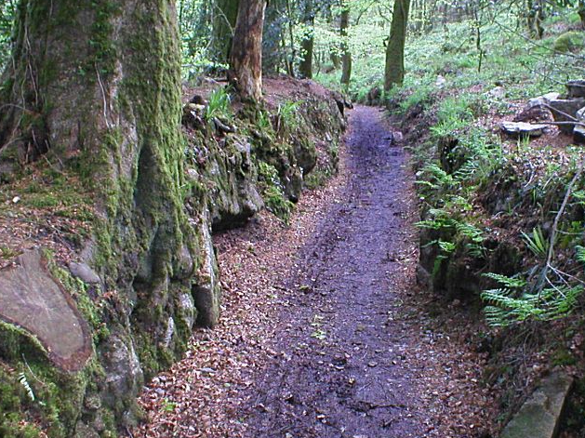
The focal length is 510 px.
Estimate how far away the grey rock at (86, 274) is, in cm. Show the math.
Edges: (68, 262), (99, 282)
Actual span: about 28.6 cm
Span in the image = sqrt((99 - 68)^2 + (282 - 262)^2) = 37 px
Depth = focal length * actual span / span in the image = 510 * 28.6 / 37 = 394.2 cm
